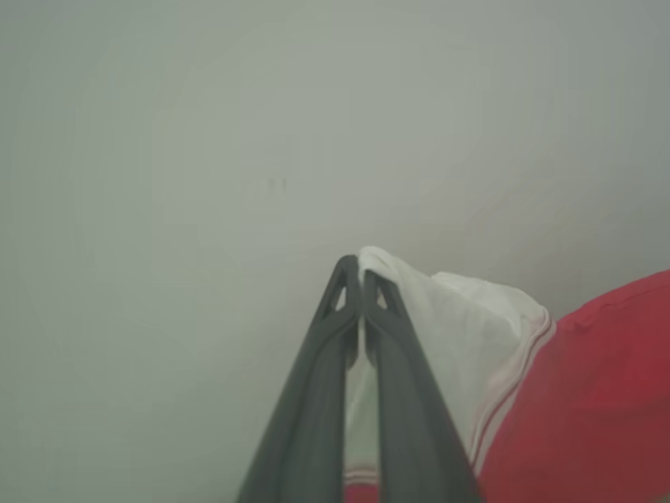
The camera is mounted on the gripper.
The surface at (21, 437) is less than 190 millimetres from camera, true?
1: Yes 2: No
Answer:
2
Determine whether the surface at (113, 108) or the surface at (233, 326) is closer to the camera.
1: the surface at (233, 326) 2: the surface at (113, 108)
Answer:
2
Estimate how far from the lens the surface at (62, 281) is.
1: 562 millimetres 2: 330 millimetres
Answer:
2
